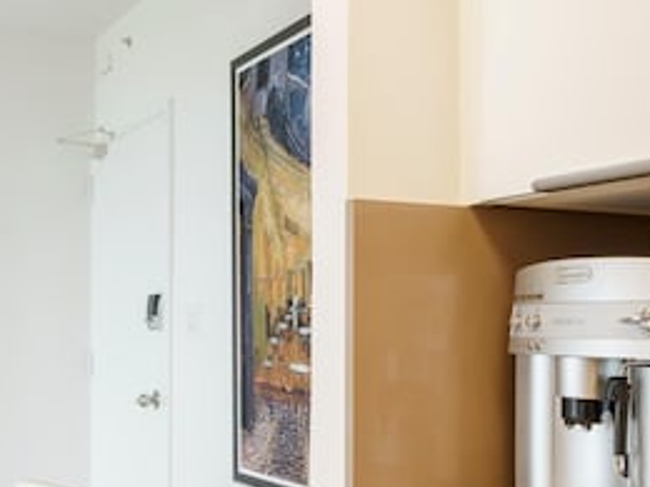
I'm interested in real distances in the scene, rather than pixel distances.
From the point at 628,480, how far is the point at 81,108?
369 centimetres

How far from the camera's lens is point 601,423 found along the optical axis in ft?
4.75

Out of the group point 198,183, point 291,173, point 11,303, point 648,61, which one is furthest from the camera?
point 11,303

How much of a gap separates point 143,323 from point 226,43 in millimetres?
1225

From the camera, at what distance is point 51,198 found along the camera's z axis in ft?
14.8

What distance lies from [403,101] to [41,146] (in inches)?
125

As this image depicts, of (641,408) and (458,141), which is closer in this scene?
(641,408)

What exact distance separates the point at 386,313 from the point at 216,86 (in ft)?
6.54

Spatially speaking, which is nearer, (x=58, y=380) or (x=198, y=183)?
(x=198, y=183)

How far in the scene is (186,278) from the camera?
3603 millimetres

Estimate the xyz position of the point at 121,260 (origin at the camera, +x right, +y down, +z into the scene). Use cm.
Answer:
(-87, 8, 421)

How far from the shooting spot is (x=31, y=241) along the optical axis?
4.46 metres

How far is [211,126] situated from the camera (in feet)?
11.3

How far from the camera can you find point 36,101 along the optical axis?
4.51 m

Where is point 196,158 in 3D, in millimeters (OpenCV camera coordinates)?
(-462, -300, 3558)

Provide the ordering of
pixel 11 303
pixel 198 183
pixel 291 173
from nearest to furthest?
pixel 291 173 → pixel 198 183 → pixel 11 303

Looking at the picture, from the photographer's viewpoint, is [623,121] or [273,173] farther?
[273,173]

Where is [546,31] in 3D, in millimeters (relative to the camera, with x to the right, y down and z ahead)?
(331, -318, 1554)

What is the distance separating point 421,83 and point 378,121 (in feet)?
0.36

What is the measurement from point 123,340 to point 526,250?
2.74m

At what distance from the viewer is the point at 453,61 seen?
172 centimetres

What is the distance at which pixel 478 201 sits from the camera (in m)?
1.67

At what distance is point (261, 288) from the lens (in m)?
3.06
